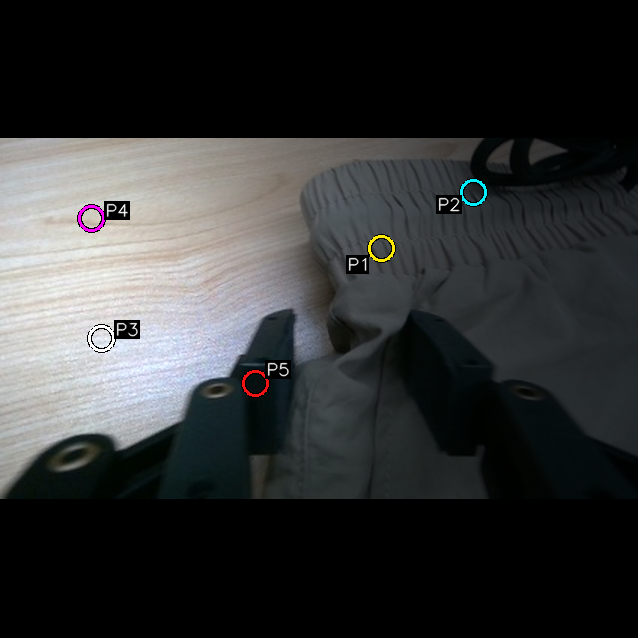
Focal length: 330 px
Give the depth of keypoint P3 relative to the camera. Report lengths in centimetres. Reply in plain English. In this image, the depth of keypoint P3 is roughly 11.0 centimeters.
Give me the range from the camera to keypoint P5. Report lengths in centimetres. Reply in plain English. The distance from the camera to keypoint P5 is 7.1 centimeters.
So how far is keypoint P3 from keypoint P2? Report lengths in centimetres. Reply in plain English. The actual distance between keypoint P3 and keypoint P2 is close to 15.9 centimeters.
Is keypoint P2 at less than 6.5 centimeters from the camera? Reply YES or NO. NO
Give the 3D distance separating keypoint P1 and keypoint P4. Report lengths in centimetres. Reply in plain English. The direct distance between keypoint P1 and keypoint P4 works out to 11.7 centimeters.
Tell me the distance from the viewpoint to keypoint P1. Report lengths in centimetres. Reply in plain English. Relative to the camera, keypoint P1 sits at a depth of 11.6 centimeters.
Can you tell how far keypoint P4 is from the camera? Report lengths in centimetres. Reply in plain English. Keypoint P4 is at a depth of 13.1 centimeters.
